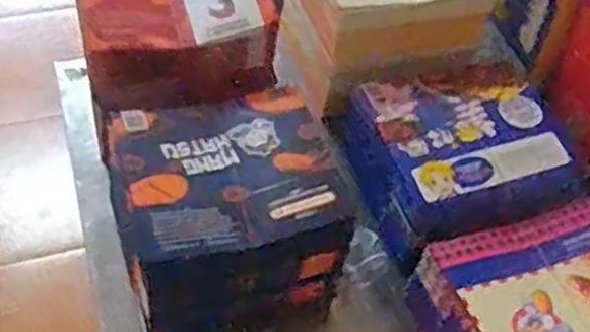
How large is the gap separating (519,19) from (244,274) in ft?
1.36

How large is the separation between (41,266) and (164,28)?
1.12m

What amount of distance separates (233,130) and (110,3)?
0.538ft

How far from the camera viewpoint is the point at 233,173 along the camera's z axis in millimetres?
662

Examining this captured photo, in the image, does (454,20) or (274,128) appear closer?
(274,128)

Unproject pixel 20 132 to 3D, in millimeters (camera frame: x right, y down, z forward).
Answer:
(-648, -80, 1873)

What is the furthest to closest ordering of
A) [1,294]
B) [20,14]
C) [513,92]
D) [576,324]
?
1. [20,14]
2. [1,294]
3. [513,92]
4. [576,324]

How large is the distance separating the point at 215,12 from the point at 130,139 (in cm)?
14.8

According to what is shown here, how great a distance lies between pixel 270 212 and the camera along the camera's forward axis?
0.64 m

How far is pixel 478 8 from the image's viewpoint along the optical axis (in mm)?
808

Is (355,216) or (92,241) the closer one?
(355,216)

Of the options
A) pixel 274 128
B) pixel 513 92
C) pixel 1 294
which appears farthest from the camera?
pixel 1 294

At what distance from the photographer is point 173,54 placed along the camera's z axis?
28.23 inches

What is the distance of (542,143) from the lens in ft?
2.39

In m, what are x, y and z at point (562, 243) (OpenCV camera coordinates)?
(0.234, 0.068, 0.683)

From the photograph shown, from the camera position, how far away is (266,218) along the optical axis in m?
0.64

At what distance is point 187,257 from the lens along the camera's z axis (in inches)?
24.67

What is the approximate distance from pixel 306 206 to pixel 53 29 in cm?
166.8

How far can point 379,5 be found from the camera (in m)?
0.76

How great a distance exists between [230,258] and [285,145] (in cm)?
11.1

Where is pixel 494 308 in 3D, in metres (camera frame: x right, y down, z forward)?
(0.161, 0.115, 0.632)

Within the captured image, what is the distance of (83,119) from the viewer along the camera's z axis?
854mm

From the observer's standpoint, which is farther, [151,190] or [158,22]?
[158,22]
